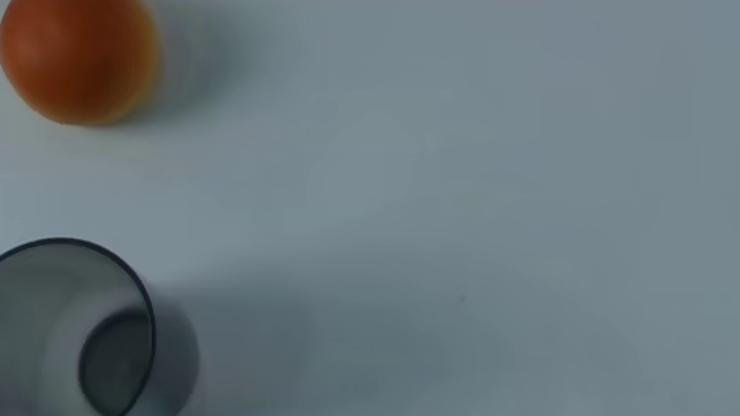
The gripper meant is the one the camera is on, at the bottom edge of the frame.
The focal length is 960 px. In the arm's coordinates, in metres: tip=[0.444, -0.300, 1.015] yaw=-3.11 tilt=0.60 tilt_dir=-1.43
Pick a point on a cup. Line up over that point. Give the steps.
Cup: pixel (56, 344)
Spot straight below the gripper: (373, 373)
Offset right in the image ≈ -0.125 m
Offset up in the image ≈ 0.012 m
Image right, in the arm's axes = (cos(yaw), sin(yaw)) = (cos(-3.11), sin(-3.11)) = (-1.000, -0.032)
Image up, in the arm's axes = (-sin(yaw), cos(yaw)) = (0.032, -1.000)
Move = offset right × image right + offset up × image up = -0.125 × (-1.000, -0.032) + 0.012 × (0.032, -1.000) = (0.125, -0.008) m
Goal = tip + move = (0.444, -0.300) + (0.125, -0.008) = (0.569, -0.308) m
Length of the move = √(0.125² + (-0.008)²) = 0.125 m
Lined up before the move (within 0.02 m)? 0.125 ≥ 0.02, so no
